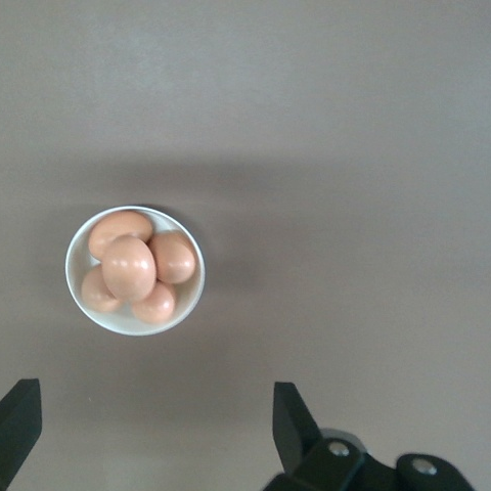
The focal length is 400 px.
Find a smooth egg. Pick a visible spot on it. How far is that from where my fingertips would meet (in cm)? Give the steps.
Where the fingertips would meet: pixel (161, 391), depth ≈ 16.4 cm
Smooth egg: pixel (127, 261), depth ≈ 31.7 cm
Forward = object depth − fingertip depth = 31.7 − 16.4 = 15.3 cm
Right of the fingertips ≈ -3.7 cm
Down from the fingertips ≈ -4.8 cm
Distance = √(forward² + right² + down²) = √(15.3² + (-3.7)² + (-4.8)²) = 16.5 cm
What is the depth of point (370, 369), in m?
0.42
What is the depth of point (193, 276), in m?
0.35
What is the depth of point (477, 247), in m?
0.38
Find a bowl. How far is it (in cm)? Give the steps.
Location: (120, 321)
Edges: (65, 270), (204, 270)
Size in the image = 204 − 65 = 139 px
Physical size ≈ 12.1 cm
Distance from the camera = focal length × physical size ÷ size in the image = 400 × 12.1 ÷ 139 = 34.8 cm
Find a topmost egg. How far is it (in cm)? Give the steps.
Location: (127, 222)
Edges: (88, 243), (148, 219)
Size in the image = √((148 − 88)² + (243 − 219)²) = 65 px
Physical size ≈ 5.5 cm
Distance from the camera = focal length × physical size ÷ size in the image = 400 × 5.5 ÷ 65 = 33.8 cm
